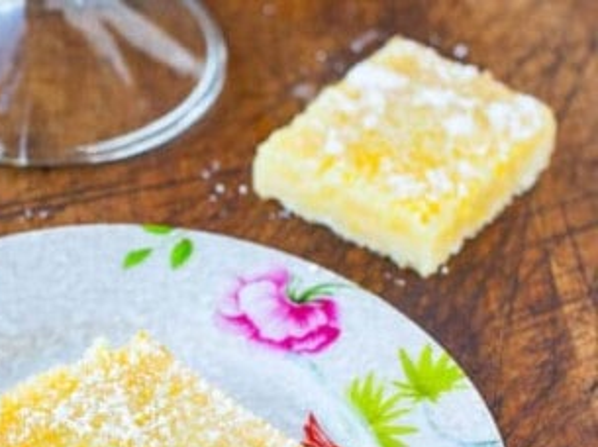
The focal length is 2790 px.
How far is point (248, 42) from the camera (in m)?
0.657
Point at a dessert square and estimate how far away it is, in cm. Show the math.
Position in the image: (406, 155)
Endpoints: (253, 179), (551, 132)
Size in pixels = sqrt((551 - 253)^2 + (179 - 132)^2) = 302 px
Actual size: about 6.5 cm
Distance from the camera = focal length * actual size / size in pixels = 2790 * 6.5 / 302 = 60.0 cm
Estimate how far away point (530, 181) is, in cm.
61.9
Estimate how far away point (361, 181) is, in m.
0.591
